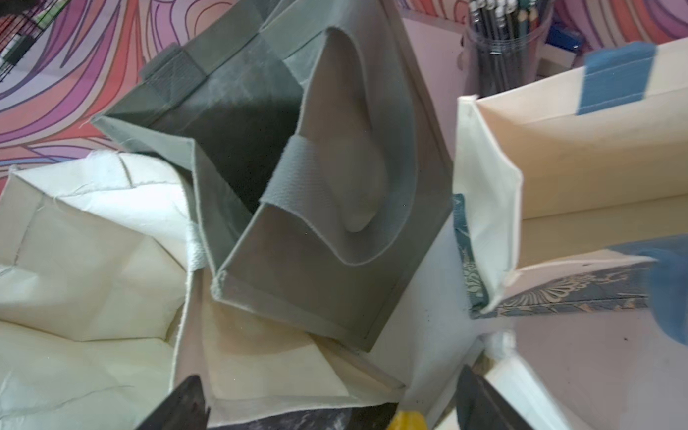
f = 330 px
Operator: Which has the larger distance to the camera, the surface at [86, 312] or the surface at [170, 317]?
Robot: the surface at [170, 317]
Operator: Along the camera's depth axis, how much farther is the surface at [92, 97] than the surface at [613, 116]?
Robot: 37.9 centimeters
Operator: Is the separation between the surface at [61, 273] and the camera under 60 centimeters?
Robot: yep
